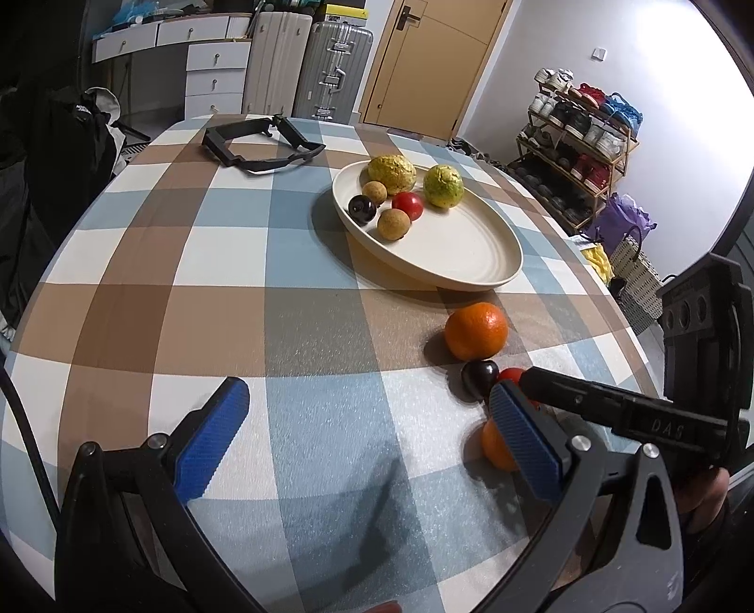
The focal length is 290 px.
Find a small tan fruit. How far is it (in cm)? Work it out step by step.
Pixel: (394, 222)
Edges: (381, 235), (404, 212)
Apparent span = sqrt((404 - 381)**2 + (235 - 212)**2) = 33 px
Real span ~ 3.2 cm
Depth = focal length * real span / apparent span = 290 * 3.2 / 33 = 28.1 cm
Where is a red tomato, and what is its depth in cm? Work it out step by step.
Pixel: (409, 203)
Edges: (395, 194), (421, 212)
Apparent span = sqrt((421 - 395)**2 + (212 - 194)**2) = 32 px
Real span ~ 3.4 cm
Depth = focal length * real span / apparent span = 290 * 3.4 / 32 = 30.8 cm
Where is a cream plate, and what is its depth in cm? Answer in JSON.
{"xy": [464, 247], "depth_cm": 31.3}
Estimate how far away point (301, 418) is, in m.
0.152
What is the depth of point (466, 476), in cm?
14.9
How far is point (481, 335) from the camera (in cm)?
18.5
